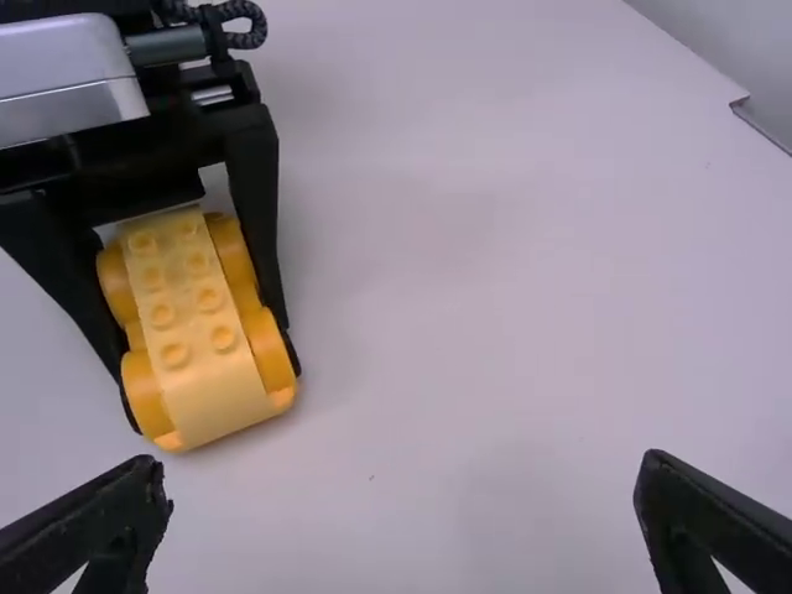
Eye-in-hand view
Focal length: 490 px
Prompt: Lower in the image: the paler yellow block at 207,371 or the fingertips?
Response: the fingertips

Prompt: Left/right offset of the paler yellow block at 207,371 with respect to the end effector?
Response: left by 65 mm

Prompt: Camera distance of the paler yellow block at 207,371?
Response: about 163 mm

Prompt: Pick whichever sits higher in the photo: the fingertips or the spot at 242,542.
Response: the fingertips

